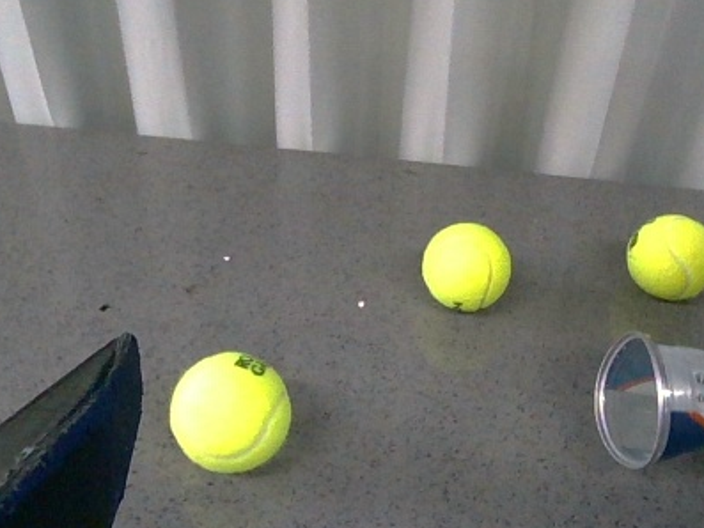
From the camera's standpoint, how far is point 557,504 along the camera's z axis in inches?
16.19

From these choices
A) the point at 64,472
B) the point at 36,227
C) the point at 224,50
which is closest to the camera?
the point at 64,472

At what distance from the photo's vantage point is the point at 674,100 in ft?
2.297

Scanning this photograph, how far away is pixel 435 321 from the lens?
1.766ft

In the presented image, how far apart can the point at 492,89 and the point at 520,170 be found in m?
0.100

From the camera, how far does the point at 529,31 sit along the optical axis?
67.1 centimetres

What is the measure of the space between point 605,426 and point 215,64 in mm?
519

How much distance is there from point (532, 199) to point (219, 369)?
1.363 feet

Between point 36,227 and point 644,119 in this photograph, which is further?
point 644,119

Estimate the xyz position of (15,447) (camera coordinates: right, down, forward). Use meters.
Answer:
(-0.036, 0.019, 0.076)

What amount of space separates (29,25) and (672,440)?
2.236ft

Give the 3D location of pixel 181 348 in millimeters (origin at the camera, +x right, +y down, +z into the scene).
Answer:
(-119, 58, 501)

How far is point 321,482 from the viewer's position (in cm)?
41.5

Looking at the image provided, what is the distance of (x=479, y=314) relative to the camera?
21.53 inches

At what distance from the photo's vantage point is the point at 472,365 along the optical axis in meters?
0.501

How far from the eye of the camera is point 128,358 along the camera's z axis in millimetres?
96

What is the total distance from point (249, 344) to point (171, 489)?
0.416ft

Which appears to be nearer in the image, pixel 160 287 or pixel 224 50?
pixel 160 287

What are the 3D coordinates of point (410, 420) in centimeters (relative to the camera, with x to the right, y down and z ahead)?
(3.7, 9.9, 45.7)

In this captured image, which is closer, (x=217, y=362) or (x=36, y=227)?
(x=217, y=362)

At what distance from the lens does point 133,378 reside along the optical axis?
10.1 centimetres

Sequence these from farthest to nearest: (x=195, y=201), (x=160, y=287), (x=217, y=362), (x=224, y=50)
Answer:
(x=224, y=50) → (x=195, y=201) → (x=160, y=287) → (x=217, y=362)

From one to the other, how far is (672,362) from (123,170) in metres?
0.533
